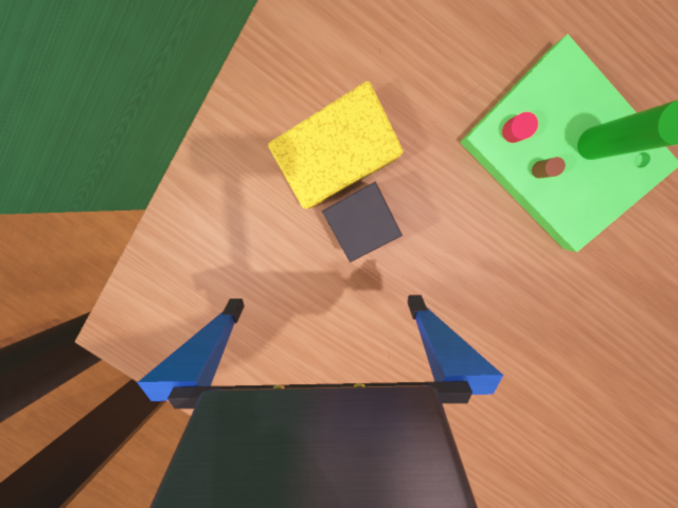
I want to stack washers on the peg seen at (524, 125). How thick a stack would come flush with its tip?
approx. 1.2 cm
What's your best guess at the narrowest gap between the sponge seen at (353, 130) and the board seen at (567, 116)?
approx. 5.3 cm
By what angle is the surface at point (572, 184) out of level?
approx. 0 deg
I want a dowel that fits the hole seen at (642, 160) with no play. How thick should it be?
approx. 1.2 cm
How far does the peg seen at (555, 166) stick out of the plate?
approx. 1.5 cm
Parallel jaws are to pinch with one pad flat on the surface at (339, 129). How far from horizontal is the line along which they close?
approx. 90 deg
